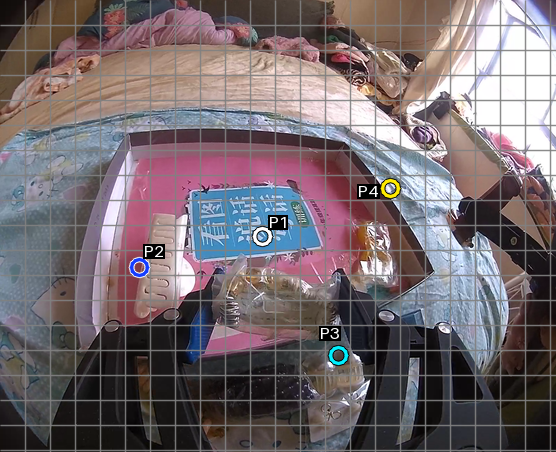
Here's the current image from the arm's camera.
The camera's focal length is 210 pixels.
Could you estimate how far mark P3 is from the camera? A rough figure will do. 13 centimetres
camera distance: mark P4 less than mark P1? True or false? False
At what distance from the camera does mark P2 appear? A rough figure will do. 15 centimetres
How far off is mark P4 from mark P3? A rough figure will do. 29 centimetres
